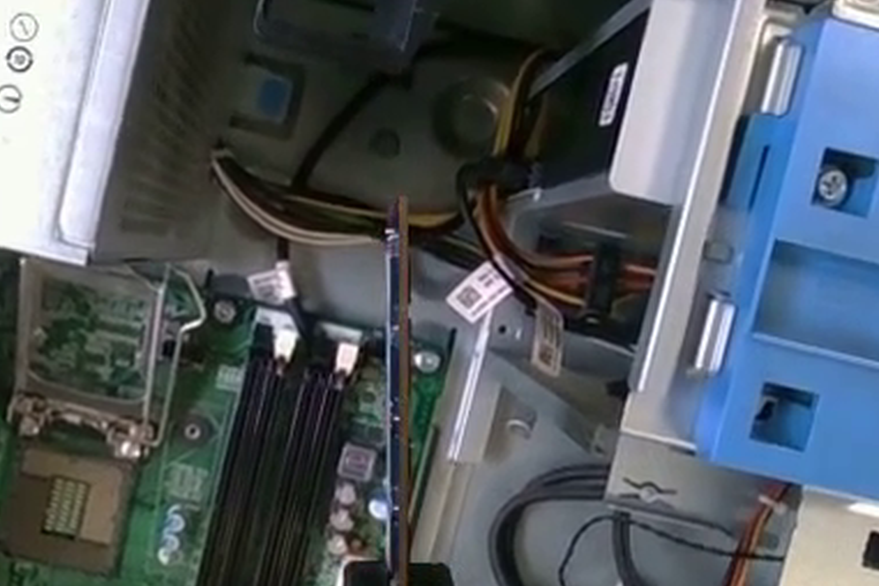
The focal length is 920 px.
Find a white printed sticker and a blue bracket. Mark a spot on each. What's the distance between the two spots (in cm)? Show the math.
White printed sticker: pixel (481, 289), depth ≈ 29.1 cm
Blue bracket: pixel (859, 190), depth ≈ 16.5 cm
Offset across the image ≈ 5.2 cm
Depth offset = 29.1 − 16.5 = 12.6 cm
Distance = √(offset across the image² + depth offset²) = √(5.2² + 12.6²) = 13.6 cm
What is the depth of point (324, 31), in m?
0.174
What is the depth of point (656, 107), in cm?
17.0
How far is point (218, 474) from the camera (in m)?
0.320
